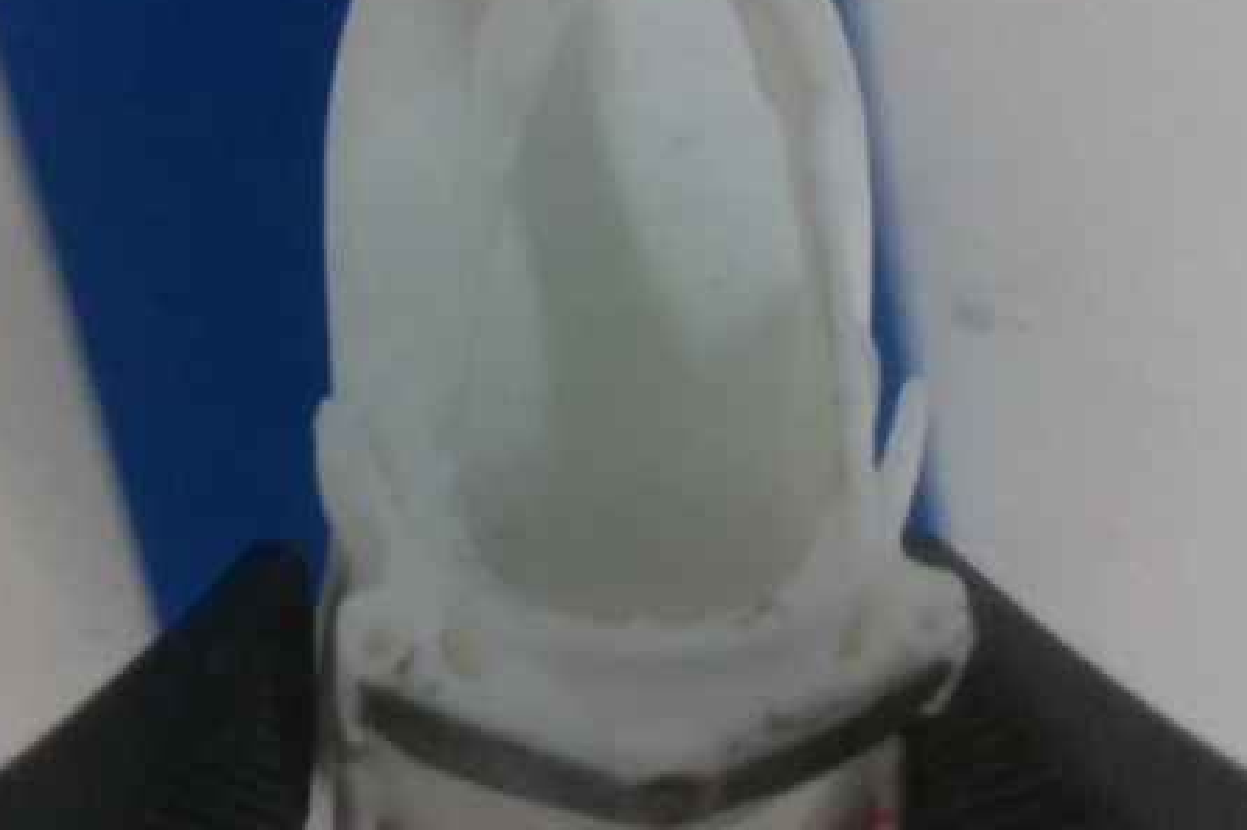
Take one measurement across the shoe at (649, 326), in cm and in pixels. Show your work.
Real size ~ 6.3 cm
Opposite edges: (331, 326), (868, 326)
Apparent size = 868 - 331 = 537 px
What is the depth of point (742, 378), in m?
0.132
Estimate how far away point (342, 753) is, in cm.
11.4
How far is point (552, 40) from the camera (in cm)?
12.9
